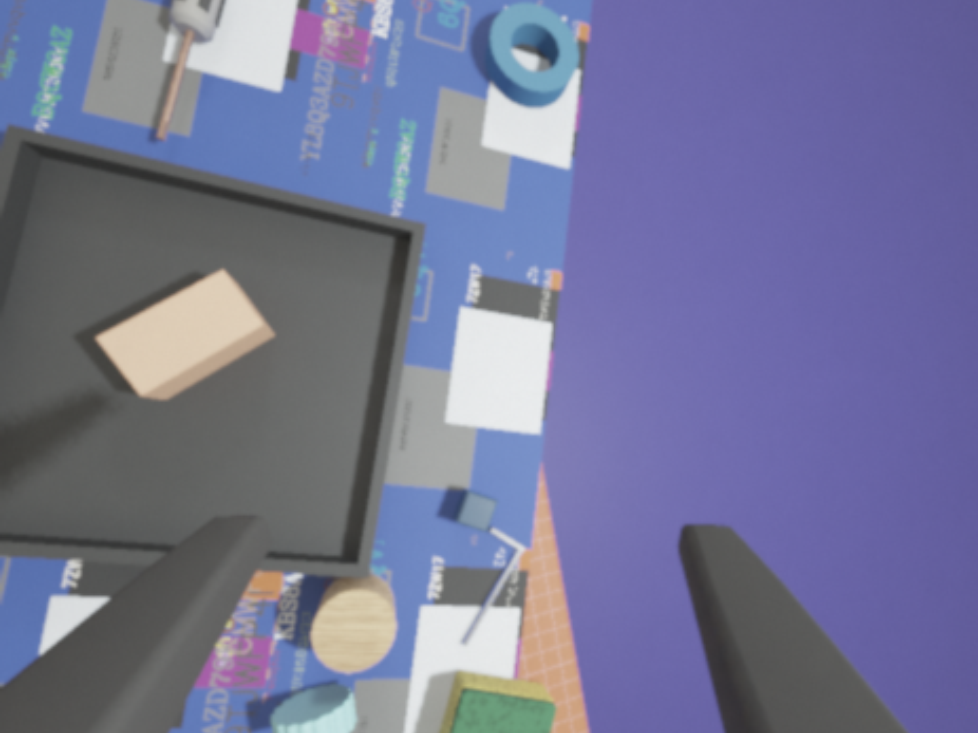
<question>Does reaching the cylinder located at 355,624 mean moving the hand left or right? Answer in a sentence.</question>
<answer>In the photo, the cylinder located at 355,624 is found to the left of the gripper.</answer>
<question>Does reaching the tray located at 235,419 mean moving the hand left or right? Answer in a sentence.</question>
<answer>In the photo, the tray located at 235,419 is found to the left of the gripper.</answer>
<question>Does reaching the screwdriver located at 195,26 mean moving the hand left or right? Answer in a sentence.</question>
<answer>In the photo, the screwdriver located at 195,26 is found to the left of the gripper.</answer>
<question>Does reaching the block located at 474,510 mean moving the hand left or right? Answer in a sentence.</question>
<answer>In the photo, the block located at 474,510 is found to the left of the gripper.</answer>
<question>Does reaching the box located at 186,336 mean moving the hand left or right? Answer in a sentence.</question>
<answer>In the photo, the box located at 186,336 is found to the left of the gripper.</answer>
<question>Does reaching the surface at 339,696 mean moving the hand left or right? Answer in a sentence.</question>
<answer>In the photo, the surface at 339,696 is found to the left of the gripper.</answer>
